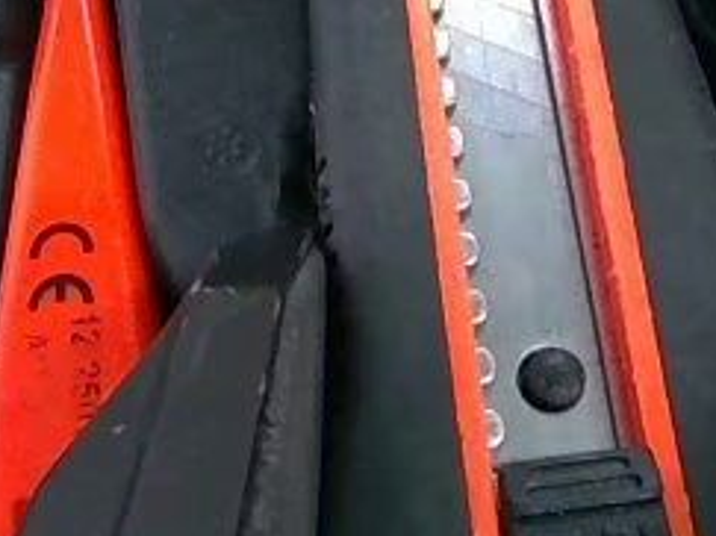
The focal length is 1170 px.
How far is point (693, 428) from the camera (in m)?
0.085
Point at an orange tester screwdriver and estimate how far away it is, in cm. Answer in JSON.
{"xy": [75, 316], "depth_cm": 10.0}
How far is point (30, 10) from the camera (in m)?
0.113
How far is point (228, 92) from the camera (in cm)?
10.6
